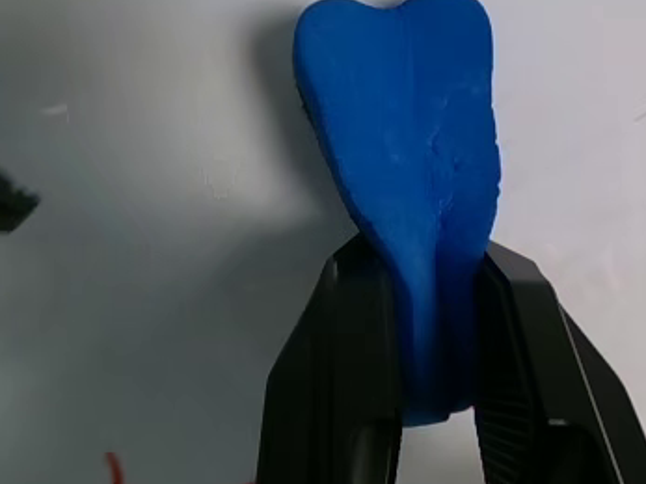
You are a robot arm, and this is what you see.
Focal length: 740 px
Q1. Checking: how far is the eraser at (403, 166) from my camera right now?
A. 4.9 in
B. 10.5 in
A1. A

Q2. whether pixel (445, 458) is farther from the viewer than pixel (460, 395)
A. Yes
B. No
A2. A

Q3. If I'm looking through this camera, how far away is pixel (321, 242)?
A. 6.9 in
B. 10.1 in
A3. A

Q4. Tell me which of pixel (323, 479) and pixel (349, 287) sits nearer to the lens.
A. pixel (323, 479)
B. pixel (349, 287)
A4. A

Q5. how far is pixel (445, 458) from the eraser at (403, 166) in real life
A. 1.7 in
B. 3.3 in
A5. B

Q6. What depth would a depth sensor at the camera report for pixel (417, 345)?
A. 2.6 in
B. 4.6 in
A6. B

